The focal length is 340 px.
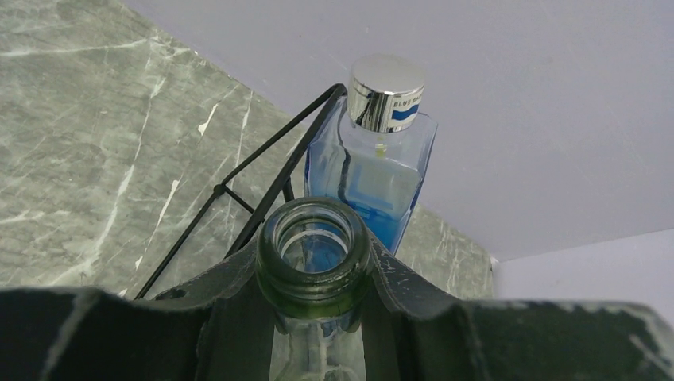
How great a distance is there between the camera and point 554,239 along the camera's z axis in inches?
24.93

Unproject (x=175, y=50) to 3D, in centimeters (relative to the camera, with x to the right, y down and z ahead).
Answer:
(-18.2, -16.1, 38.6)

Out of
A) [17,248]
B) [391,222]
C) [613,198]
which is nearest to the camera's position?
[391,222]

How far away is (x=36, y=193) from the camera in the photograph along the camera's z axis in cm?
26.4

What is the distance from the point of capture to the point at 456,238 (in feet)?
2.111

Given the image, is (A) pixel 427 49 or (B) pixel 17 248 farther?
(A) pixel 427 49

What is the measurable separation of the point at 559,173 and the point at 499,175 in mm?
80

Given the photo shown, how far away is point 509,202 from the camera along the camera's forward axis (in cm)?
56.7

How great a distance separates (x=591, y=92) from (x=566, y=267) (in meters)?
0.392

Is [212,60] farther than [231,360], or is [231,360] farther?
[212,60]

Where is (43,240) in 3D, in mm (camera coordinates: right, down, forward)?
(-223, 36, 258)

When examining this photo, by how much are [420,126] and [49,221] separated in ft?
0.940

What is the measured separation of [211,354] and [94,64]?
36.8cm

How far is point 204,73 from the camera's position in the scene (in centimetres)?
40.2

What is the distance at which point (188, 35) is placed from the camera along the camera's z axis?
39.1 cm

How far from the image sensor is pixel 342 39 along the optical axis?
1.224 feet

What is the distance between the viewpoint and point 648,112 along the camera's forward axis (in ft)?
1.271

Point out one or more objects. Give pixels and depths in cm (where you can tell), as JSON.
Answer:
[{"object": "blue bottle", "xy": [373, 175], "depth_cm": 17.0}, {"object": "wine bottle", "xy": [315, 276]}]
